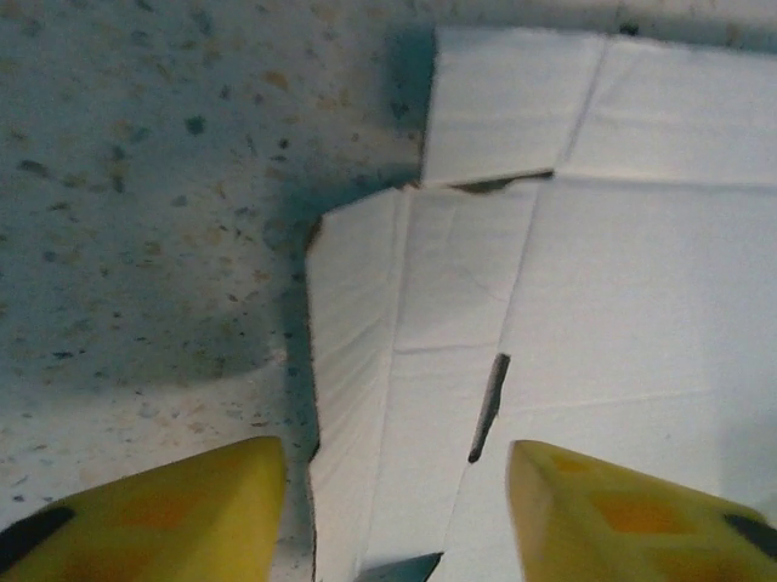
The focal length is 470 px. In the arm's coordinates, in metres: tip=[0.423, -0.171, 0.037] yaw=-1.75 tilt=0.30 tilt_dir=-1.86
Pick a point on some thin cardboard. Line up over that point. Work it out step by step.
Thin cardboard: at (619, 275)
Where the gripper would land: (367, 391)
Gap right in the image: about 0.065 m
Gap up in the image: about 0.020 m
Image right, in the arm's axes = (cos(yaw), sin(yaw)) = (cos(-1.75), sin(-1.75)) = (-0.178, -0.984)
Image up, in the arm's axes = (-sin(yaw), cos(yaw)) = (0.984, -0.178)
Move = gap right * image right + gap up * image up = 0.065 * (-0.178, -0.984) + 0.020 * (0.984, -0.178) = (0.008, -0.068) m
Goal = tip + move = (0.423, -0.171) + (0.008, -0.068) = (0.431, -0.239) m
Distance to move = sqrt(0.008^2 + (-0.068)^2) = 0.068 m
Lined up before moving (within 0.02 m)? 0.068 >= 0.02, so no
